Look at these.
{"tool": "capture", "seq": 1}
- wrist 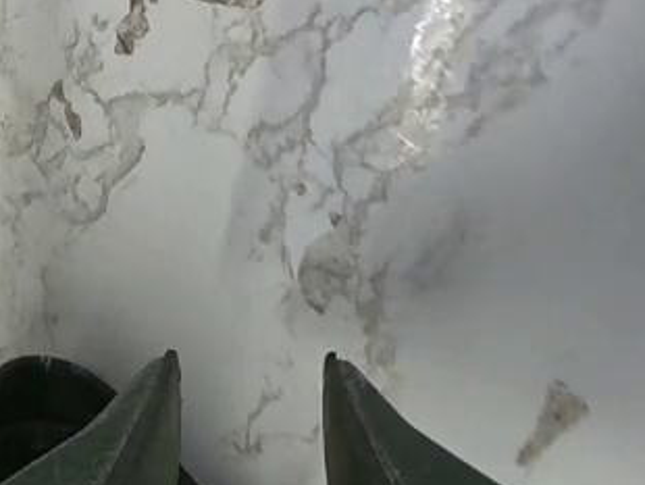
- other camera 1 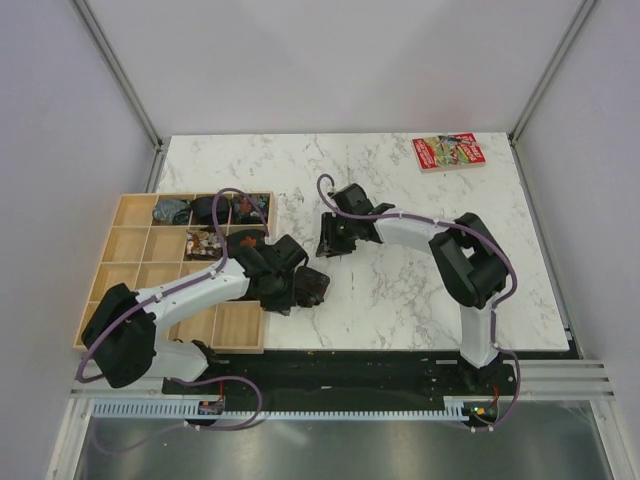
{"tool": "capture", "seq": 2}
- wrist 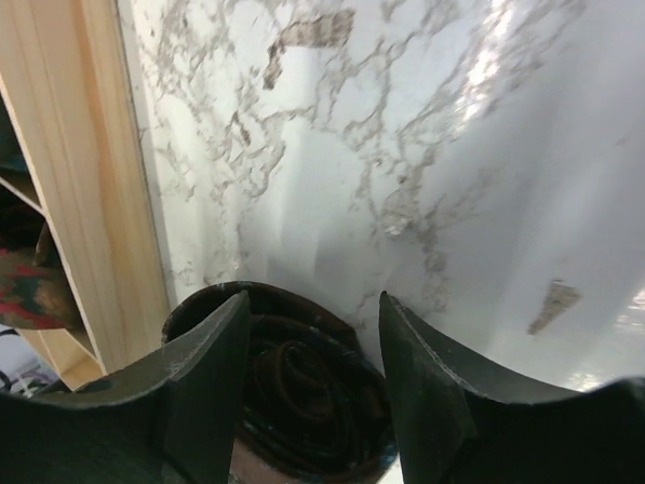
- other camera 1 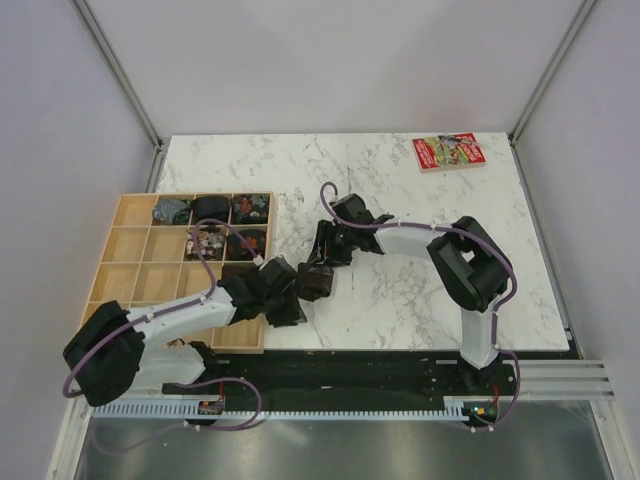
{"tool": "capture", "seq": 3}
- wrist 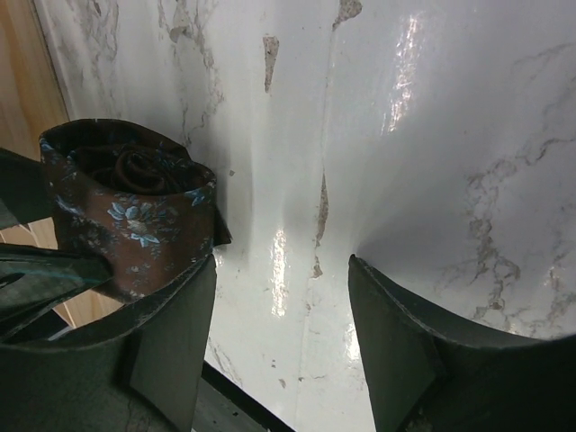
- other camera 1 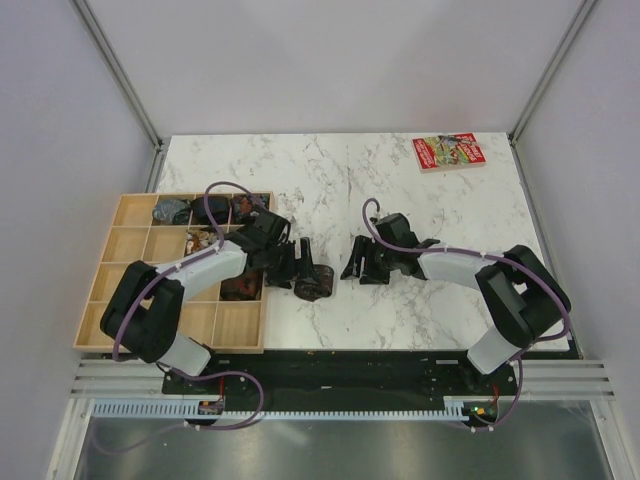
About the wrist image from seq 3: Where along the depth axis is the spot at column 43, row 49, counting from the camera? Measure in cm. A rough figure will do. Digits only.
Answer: 23
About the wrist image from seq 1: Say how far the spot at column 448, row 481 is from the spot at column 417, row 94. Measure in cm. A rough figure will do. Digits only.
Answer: 7
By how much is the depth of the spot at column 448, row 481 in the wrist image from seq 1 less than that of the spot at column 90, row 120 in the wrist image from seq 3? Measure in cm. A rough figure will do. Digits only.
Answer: 9
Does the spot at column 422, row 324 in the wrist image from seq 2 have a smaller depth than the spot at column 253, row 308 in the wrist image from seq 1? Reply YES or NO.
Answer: YES
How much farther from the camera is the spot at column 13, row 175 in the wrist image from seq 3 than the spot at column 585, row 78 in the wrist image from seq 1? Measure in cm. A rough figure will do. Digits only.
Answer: 8
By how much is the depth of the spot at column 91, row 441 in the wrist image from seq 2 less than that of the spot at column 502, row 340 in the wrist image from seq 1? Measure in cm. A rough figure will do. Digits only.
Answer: 10
